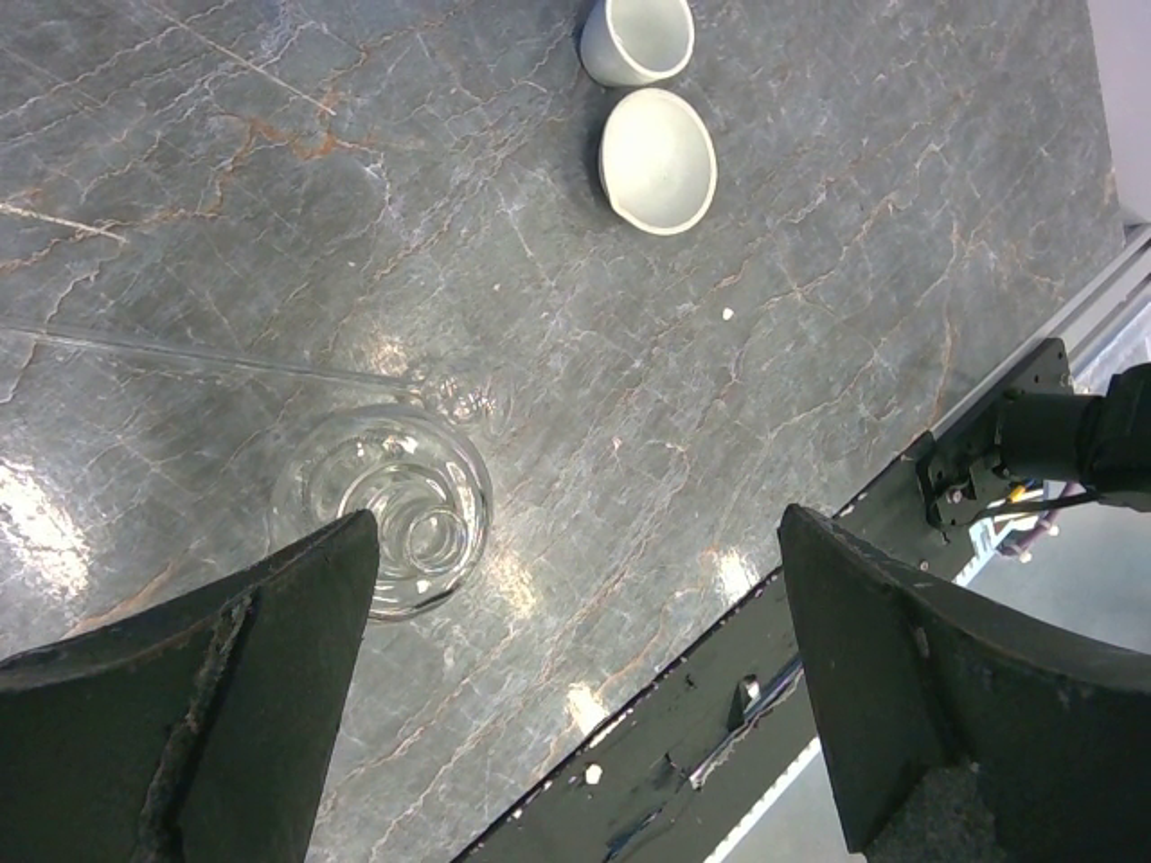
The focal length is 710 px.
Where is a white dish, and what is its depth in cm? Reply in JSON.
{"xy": [657, 153], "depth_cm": 33.3}
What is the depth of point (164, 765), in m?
0.07
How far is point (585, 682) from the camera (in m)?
0.35
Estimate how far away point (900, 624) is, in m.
0.09
